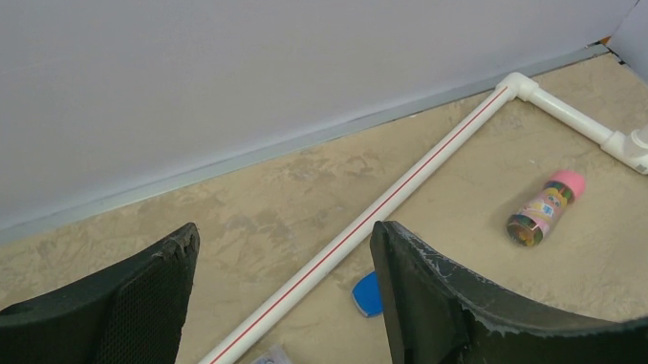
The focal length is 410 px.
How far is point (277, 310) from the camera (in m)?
0.45
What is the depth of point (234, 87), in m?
0.51
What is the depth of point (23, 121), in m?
0.43
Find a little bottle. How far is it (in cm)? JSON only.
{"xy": [532, 222], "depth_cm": 49.2}
